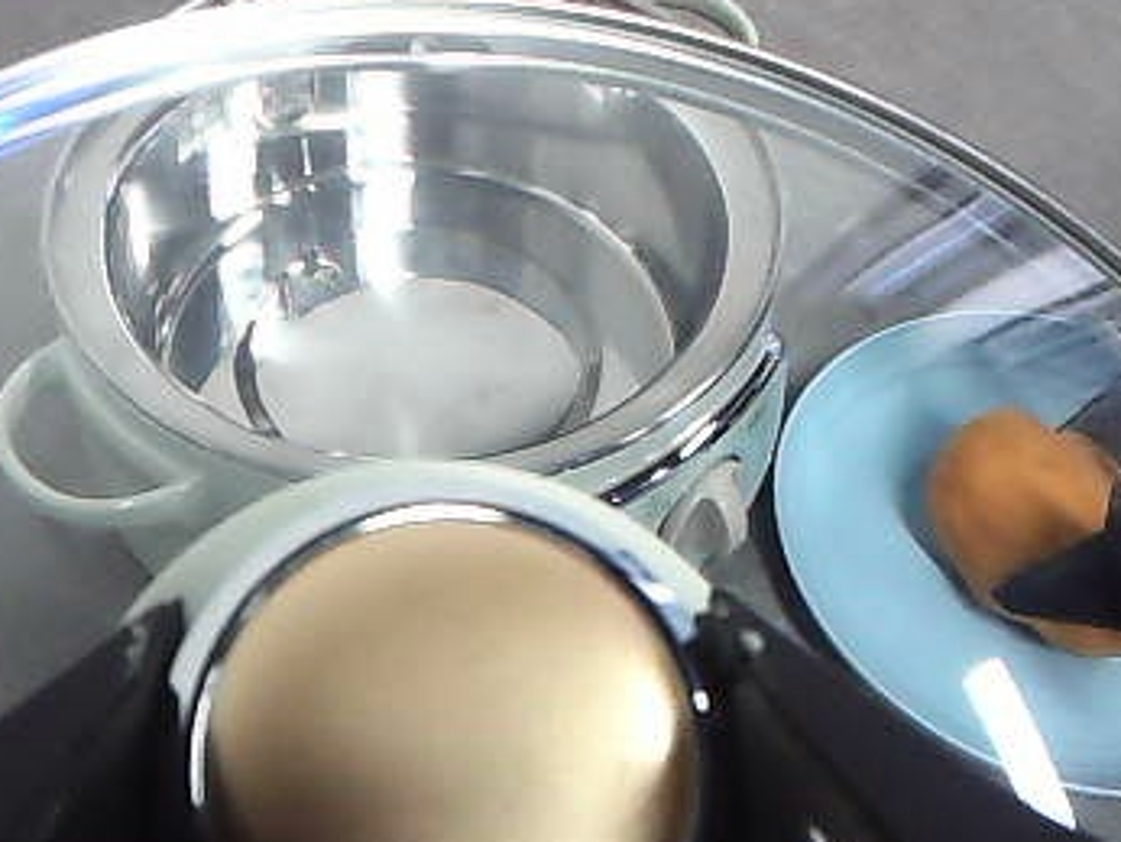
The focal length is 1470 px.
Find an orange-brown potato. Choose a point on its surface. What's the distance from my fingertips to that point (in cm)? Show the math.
Where the fingertips would meet: at (441, 645), depth: about 13.3 cm
Orange-brown potato: at (1018, 490), depth: about 50.4 cm
Forward = object depth - fingertip depth = 50.4 - 13.3 = 37.1 cm
Right of the fingertips: about 19.7 cm
Down from the fingertips: about 2.2 cm
Total distance = sqrt(forward^2 + right^2 + down^2) = sqrt(37.1^2 + 19.7^2 + 2.2^2) = 42.1 cm
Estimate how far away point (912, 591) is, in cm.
51.9
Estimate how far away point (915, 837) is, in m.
0.09
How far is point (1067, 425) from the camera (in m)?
0.54
